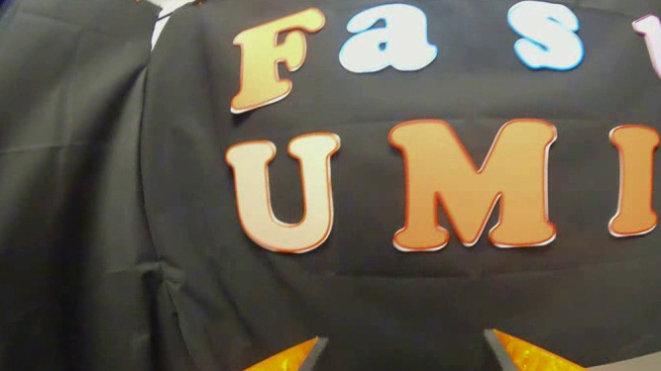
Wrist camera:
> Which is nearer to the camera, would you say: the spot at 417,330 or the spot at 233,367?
The spot at 417,330
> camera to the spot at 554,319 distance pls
586 millimeters
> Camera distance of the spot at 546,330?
590 millimeters
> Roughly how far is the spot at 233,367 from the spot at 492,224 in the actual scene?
911 millimeters
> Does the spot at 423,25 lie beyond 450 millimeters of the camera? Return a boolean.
True
